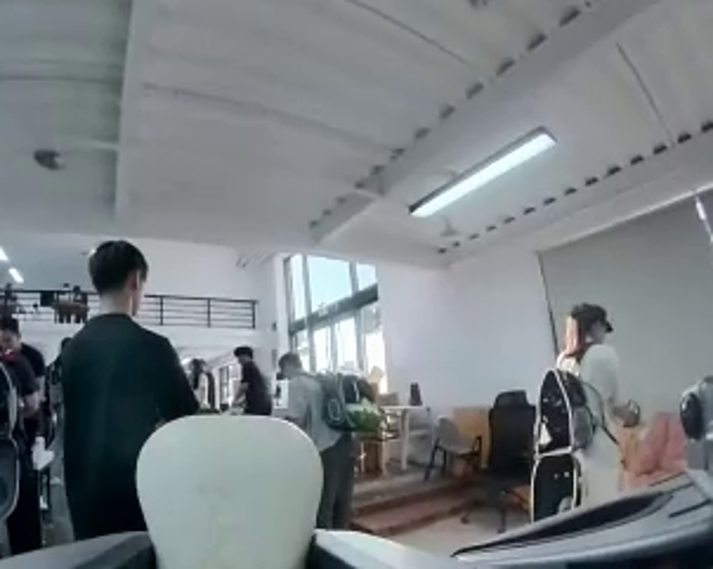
Input: How far into the scene is the surface at (142, 216), counting from the camera in centimeters? Digits only.
Output: 270
Input: Compare the surface at (55, 166) with the surface at (197, 216): which one is closer to the camera?
Output: surface at (55, 166)
Input: Can you tell how far the surface at (62, 126) is from the camera in centimeters? Digits only.
Output: 174
Input: Find the depth of the surface at (411, 182). Report lengths in centimeters. Digits only.
Output: 302
Input: Work out how far the surface at (3, 173) is from the camera's viewpoint. Report lengths in centimeters. Digits only.
Output: 186
